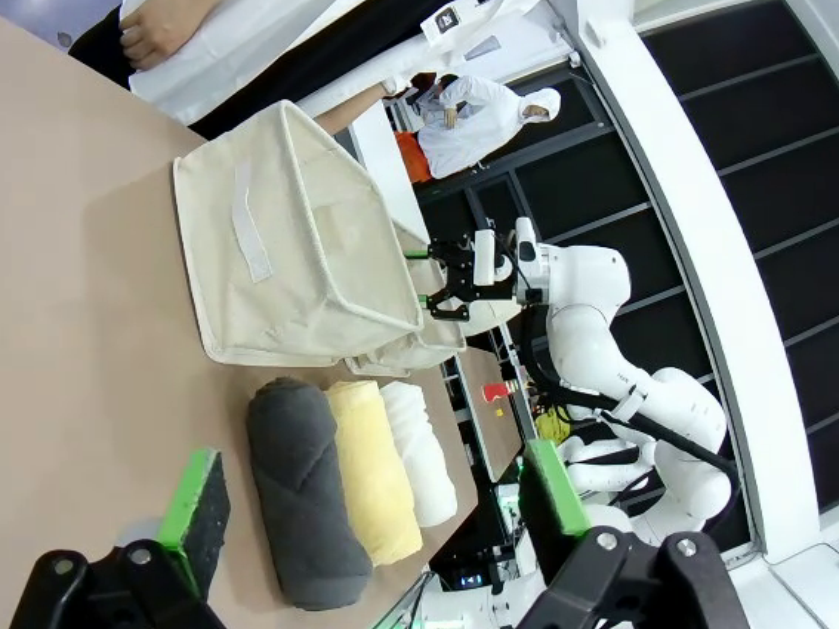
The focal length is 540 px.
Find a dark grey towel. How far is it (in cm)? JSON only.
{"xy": [323, 566], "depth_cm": 41.1}
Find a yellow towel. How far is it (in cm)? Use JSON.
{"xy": [378, 496], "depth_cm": 56.8}
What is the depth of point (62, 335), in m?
0.32
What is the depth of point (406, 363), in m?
0.82
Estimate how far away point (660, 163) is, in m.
3.61
